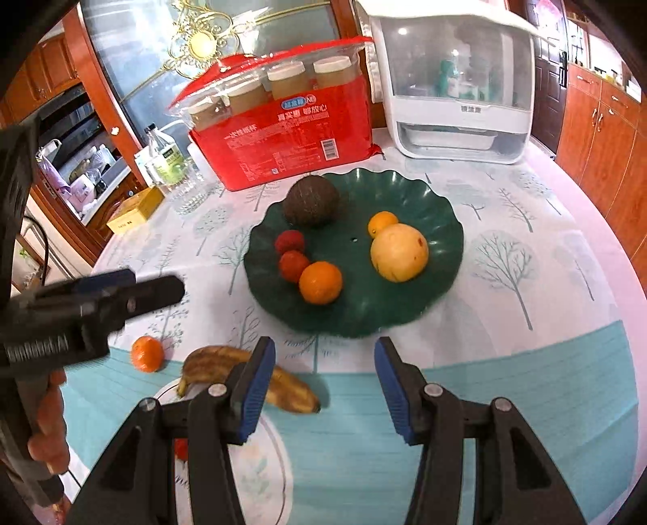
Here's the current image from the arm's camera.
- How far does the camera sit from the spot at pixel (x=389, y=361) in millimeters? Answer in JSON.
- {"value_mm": 97}
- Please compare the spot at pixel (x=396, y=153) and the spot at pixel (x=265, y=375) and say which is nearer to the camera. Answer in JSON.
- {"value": "spot at pixel (x=265, y=375)"}
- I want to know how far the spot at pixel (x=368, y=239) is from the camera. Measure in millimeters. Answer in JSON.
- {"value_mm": 270}
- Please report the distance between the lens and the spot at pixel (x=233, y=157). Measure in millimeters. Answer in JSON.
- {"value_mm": 355}
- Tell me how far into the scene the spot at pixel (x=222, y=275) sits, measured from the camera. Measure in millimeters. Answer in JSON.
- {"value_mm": 302}
